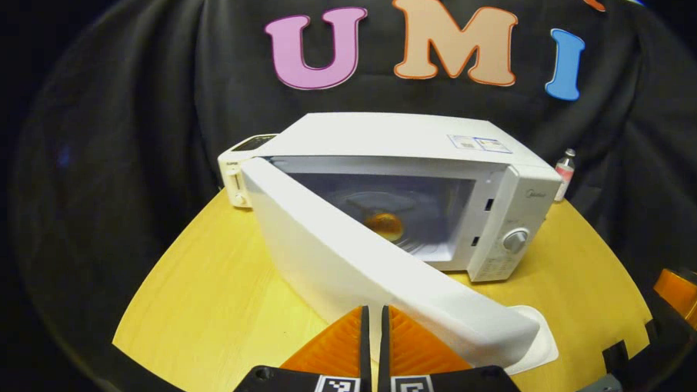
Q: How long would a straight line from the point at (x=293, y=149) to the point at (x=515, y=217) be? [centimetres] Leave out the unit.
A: 30.4
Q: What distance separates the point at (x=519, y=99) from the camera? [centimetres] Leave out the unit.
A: 50.6
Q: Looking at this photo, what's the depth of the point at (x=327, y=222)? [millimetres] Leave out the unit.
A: 189
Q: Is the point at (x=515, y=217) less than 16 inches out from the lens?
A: Yes
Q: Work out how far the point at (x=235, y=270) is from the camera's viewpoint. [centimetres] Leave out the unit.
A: 42.1
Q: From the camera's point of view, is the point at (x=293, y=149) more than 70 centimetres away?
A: No
